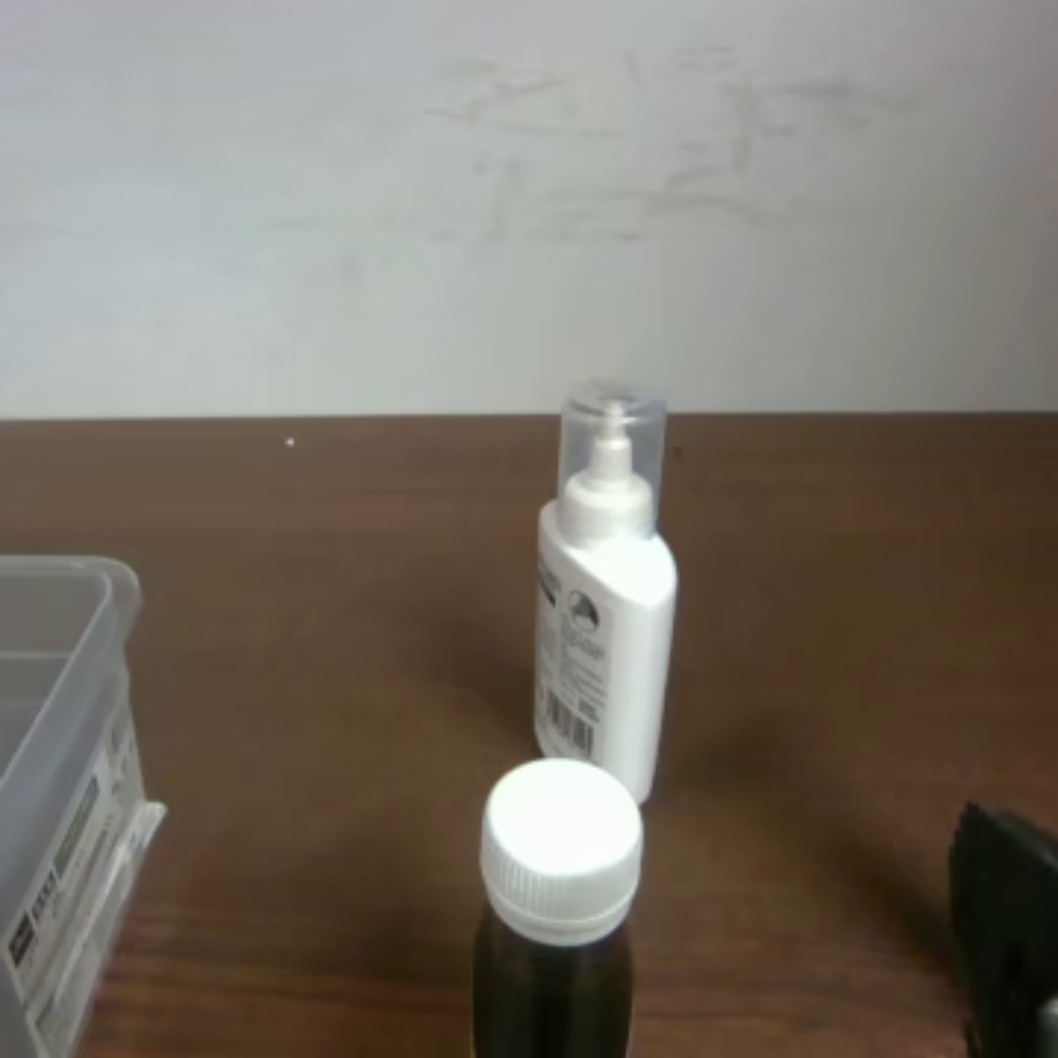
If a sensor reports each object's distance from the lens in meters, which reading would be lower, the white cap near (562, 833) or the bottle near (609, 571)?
the white cap
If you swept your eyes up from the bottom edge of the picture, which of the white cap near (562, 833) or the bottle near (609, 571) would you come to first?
the white cap
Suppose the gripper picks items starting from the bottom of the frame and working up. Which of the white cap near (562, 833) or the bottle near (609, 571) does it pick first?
the white cap
